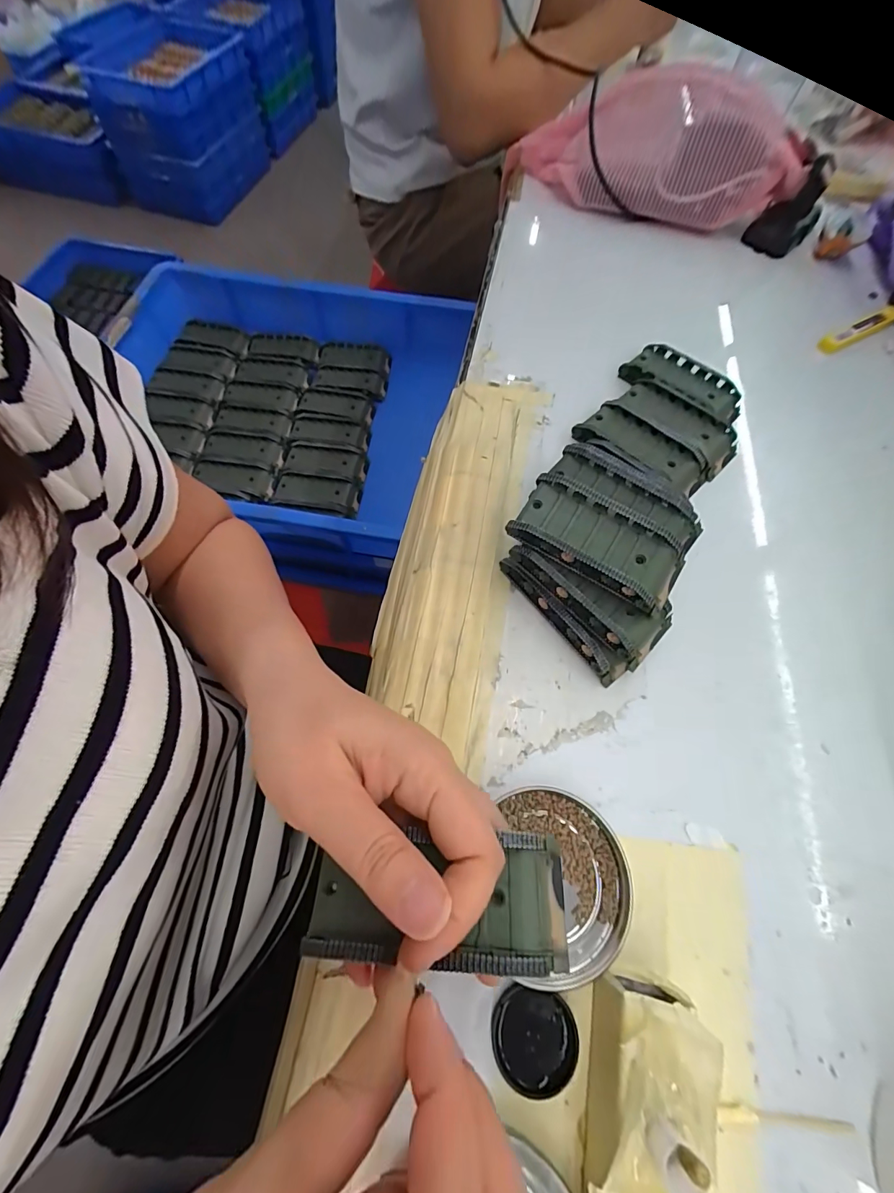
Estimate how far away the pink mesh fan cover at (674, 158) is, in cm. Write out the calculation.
Opposite edges: (525, 137), (799, 190)
Physical size ~ 30.9 cm
Apparent size = sqrt((799 - 525)**2 + (190 - 137)**2) = 279 px
Focal length ~ 430 px
Depth = focal length * physical size / apparent size = 430 * 30.9 / 279 = 47.6 cm
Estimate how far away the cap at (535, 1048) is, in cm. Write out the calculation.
Opposite edges: (535, 989), (535, 1100)
Physical size ~ 4.8 cm
Apparent size = 1100 - 989 = 111 px
Depth = focal length * physical size / apparent size = 430 * 4.8 / 111 = 18.6 cm
